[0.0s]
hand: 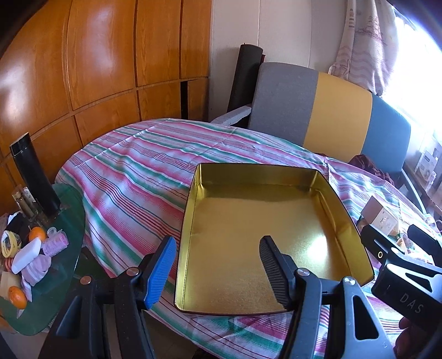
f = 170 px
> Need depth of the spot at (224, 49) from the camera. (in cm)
104.3 cm
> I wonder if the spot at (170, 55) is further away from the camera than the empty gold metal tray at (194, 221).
Yes
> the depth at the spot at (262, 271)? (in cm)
22.7 cm
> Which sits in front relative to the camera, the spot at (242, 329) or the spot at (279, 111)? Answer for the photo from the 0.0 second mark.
The spot at (242, 329)
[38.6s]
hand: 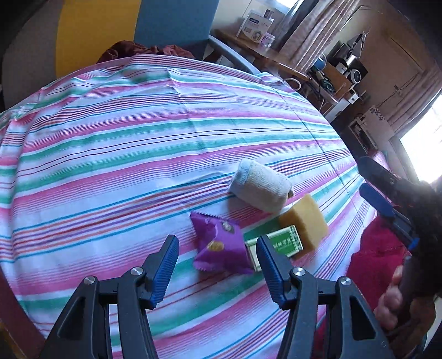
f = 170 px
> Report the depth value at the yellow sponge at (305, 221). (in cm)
18.5 cm
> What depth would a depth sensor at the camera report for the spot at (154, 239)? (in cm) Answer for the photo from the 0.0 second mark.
26.1 cm
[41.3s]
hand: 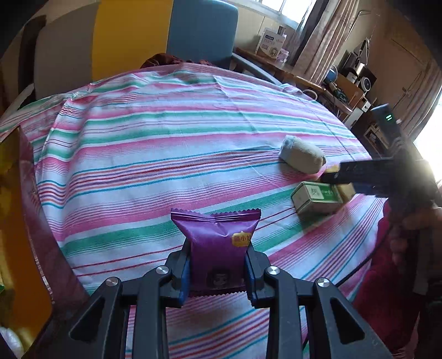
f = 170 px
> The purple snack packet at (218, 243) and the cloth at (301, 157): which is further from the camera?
The cloth
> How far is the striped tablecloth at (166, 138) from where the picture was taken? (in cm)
21.2 cm
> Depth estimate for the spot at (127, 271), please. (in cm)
11.4 cm
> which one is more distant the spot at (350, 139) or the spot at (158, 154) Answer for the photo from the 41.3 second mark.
The spot at (350, 139)
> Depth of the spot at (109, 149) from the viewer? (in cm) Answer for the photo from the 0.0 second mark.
51.1 cm
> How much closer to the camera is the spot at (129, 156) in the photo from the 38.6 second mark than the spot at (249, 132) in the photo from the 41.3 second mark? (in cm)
8.9 cm
